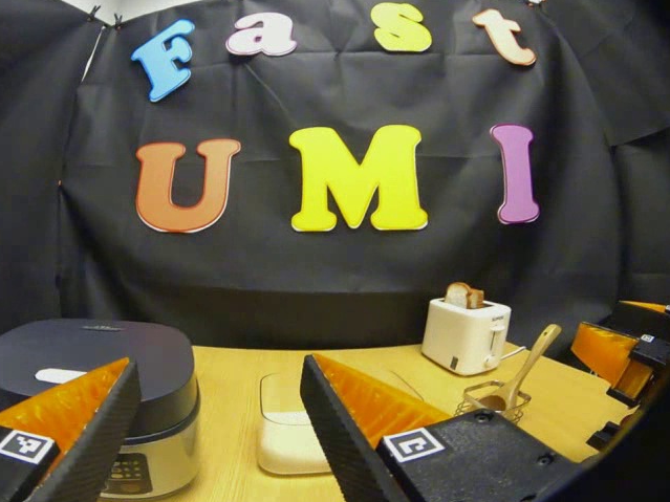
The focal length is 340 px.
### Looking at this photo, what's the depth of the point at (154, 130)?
31.5 in

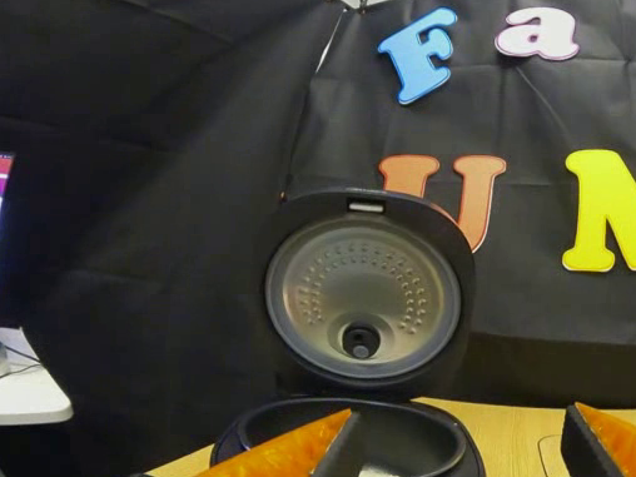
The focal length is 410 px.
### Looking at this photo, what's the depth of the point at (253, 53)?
39.5 in

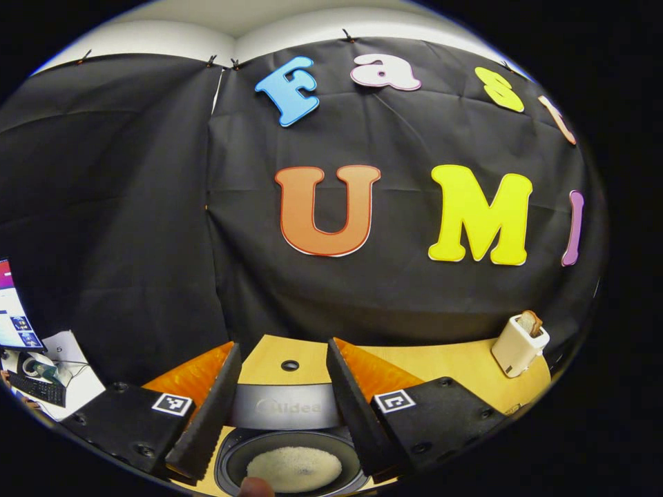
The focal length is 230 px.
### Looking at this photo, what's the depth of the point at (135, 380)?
16.9 in

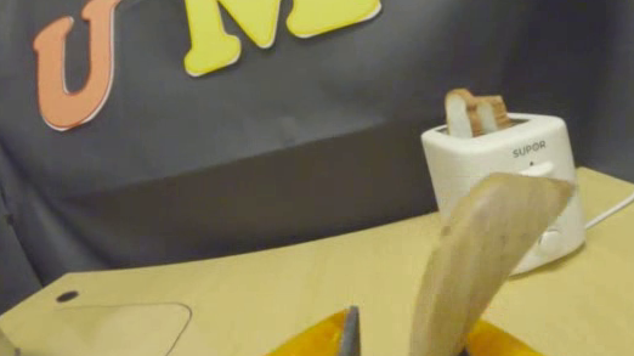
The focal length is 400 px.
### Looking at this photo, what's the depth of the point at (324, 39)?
22.5 in

